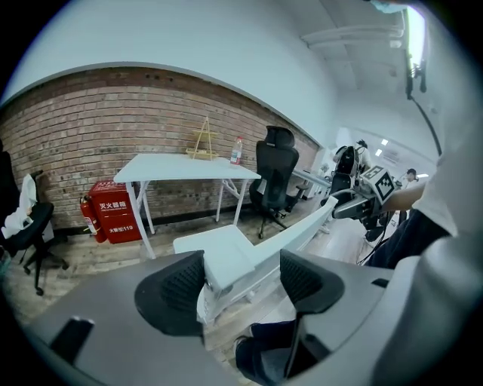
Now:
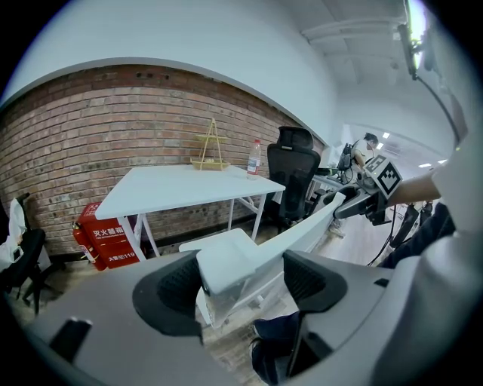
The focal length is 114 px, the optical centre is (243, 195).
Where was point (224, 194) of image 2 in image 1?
[205, 174]
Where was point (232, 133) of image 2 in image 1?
[225, 129]
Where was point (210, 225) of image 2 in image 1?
[201, 210]
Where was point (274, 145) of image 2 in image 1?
[262, 141]
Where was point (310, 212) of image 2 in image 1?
[292, 205]
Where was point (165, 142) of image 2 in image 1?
[167, 134]
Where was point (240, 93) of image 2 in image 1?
[234, 94]
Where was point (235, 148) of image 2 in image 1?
[227, 143]
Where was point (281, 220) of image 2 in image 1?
[265, 210]
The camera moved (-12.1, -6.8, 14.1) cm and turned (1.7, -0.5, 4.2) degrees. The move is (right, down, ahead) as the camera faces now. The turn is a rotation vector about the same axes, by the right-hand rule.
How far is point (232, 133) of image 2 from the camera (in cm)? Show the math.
Same point in image 1: (225, 129)
Lens distortion: too large to triangulate
Depth by eye ≈ 92.7 cm
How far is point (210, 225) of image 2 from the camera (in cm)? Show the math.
Same point in image 1: (201, 210)
Lens distortion: small
With the camera's turn undone = (201, 210) rotated by (-1.7, 0.5, -4.2) degrees = (203, 216)
Shift in y = 216 - 225 = -9 px, too small to triangulate
Depth by eye ≈ 118.8 cm
